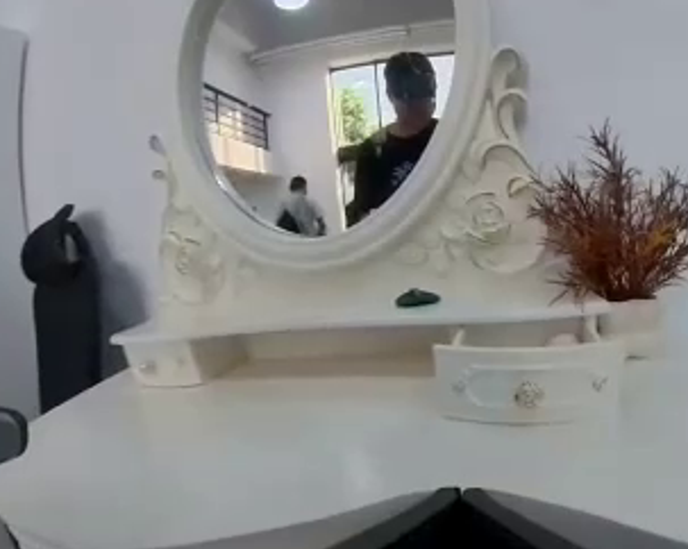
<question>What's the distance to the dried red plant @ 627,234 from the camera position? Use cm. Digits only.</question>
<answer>28.2</answer>
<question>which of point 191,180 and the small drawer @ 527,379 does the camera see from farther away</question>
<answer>point 191,180</answer>
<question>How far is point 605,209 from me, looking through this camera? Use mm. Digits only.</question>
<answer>301</answer>
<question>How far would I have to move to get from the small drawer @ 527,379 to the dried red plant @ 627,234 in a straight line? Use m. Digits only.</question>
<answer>0.205</answer>
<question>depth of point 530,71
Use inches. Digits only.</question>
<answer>15.5</answer>
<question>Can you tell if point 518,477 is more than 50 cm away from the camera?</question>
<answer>nope</answer>
